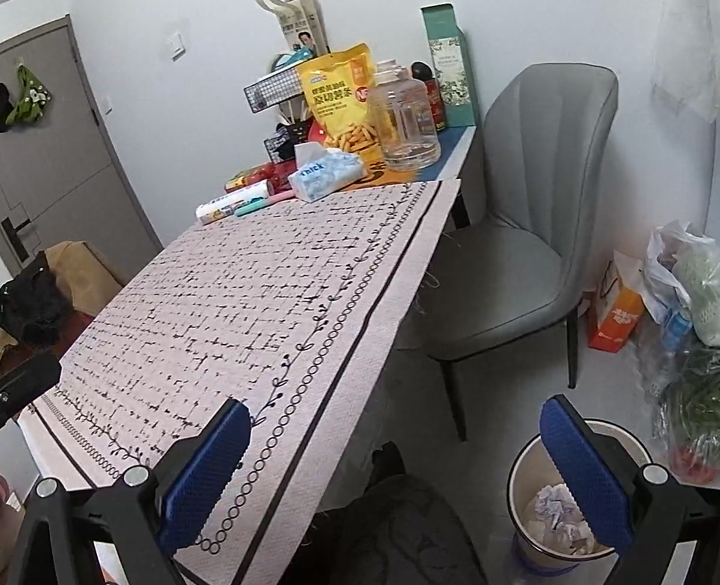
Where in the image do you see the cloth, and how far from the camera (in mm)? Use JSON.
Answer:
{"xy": [250, 315], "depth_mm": 455}

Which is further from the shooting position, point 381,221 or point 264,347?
point 381,221

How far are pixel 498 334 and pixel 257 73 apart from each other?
3.819 ft

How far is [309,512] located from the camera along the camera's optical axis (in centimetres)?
24.4

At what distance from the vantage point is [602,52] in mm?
655

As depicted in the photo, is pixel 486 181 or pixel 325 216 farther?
pixel 486 181

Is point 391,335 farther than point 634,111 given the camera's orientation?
No

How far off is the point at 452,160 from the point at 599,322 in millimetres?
744

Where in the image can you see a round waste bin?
(573,517)

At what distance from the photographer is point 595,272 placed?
1079 millimetres

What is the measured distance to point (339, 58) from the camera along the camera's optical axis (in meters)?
0.711

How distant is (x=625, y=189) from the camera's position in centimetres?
86.6

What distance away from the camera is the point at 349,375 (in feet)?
1.074

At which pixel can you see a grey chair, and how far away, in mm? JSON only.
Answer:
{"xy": [525, 219], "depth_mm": 938}

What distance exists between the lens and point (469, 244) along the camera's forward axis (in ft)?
3.186

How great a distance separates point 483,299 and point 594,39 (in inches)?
30.44

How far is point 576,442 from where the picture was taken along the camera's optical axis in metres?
0.081

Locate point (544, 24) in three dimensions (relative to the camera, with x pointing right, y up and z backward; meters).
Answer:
(0.462, 0.710, -0.683)

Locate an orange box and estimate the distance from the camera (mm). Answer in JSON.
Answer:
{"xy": [615, 315], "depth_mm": 919}

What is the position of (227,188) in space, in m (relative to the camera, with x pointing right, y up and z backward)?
(-0.333, 0.257, -0.853)

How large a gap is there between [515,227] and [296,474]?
0.927 m
